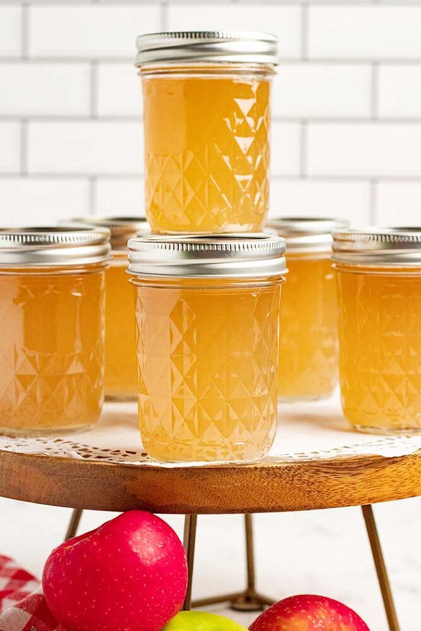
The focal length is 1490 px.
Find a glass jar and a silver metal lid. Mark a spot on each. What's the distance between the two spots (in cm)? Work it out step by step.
Glass jar: at (208, 346), depth ≈ 65.3 cm
Silver metal lid: at (207, 255), depth ≈ 64.6 cm
Offset in the image plane ≈ 3.9 cm
Depth offset = 65.3 - 64.6 = 0.7 cm
Straight-line distance = √(offset in the image plane² + depth offset²) = √(3.9² + 0.7²) = 4.0 cm
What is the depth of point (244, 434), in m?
0.66
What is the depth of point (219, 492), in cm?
64.7
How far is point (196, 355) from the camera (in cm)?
65.5
